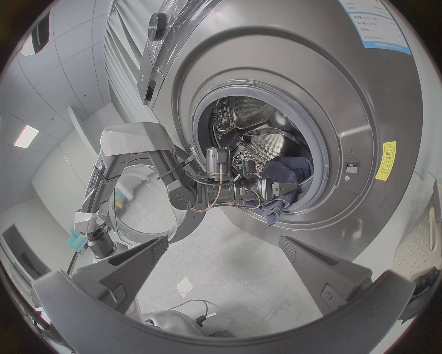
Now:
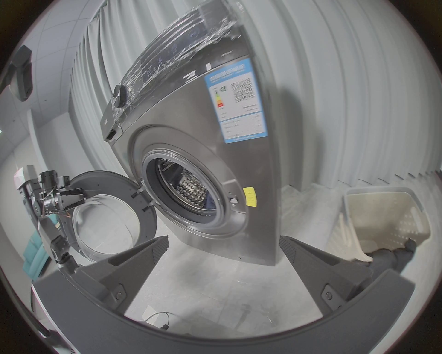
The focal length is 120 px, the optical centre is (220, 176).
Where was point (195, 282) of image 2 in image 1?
[243, 273]
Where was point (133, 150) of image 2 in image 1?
[179, 103]
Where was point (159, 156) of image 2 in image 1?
[221, 95]
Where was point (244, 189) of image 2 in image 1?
[384, 146]
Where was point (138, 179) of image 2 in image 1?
[187, 146]
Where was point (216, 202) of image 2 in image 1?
[318, 170]
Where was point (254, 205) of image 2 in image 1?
[385, 177]
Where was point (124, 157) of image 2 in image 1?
[168, 117]
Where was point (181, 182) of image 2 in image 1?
[238, 154]
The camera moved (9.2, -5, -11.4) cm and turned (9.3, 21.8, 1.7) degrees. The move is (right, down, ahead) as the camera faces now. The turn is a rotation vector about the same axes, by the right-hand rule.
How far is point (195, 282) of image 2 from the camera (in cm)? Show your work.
Same point in image 1: (243, 273)
Lens distortion: too large to triangulate
Depth ≈ 49.8 cm
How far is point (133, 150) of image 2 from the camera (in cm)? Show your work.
Same point in image 1: (179, 103)
Lens distortion: too large to triangulate
Depth ≈ 34.0 cm
